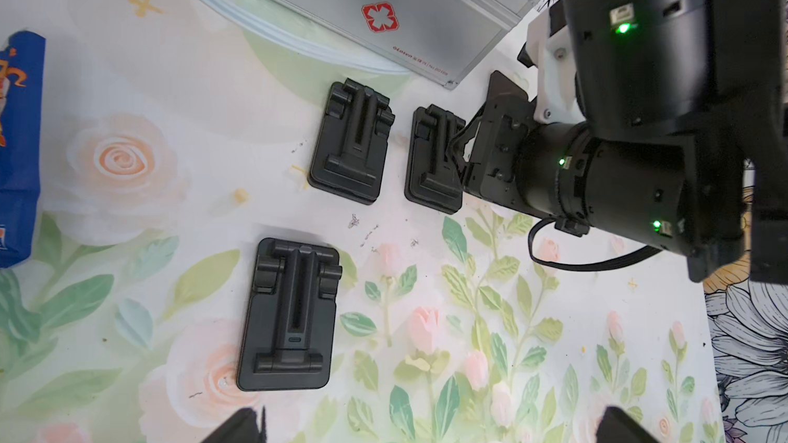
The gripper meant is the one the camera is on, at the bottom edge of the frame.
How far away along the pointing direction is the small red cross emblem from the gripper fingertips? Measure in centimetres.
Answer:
For the fingertips to be even with the small red cross emblem, the arm must advance 36.2cm.
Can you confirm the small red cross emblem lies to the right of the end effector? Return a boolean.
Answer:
False
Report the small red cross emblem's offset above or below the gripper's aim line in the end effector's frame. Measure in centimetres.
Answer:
In the eye-in-hand camera, the up/down gap between the gripper's aim and the small red cross emblem is 11.2cm up.
